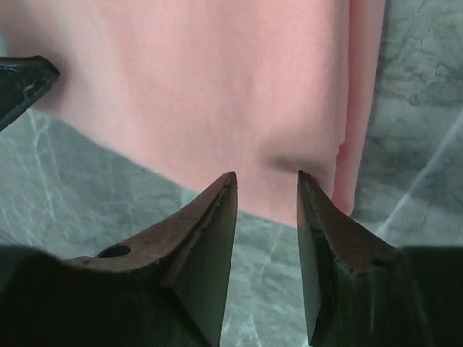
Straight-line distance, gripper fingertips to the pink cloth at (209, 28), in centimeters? 6.2
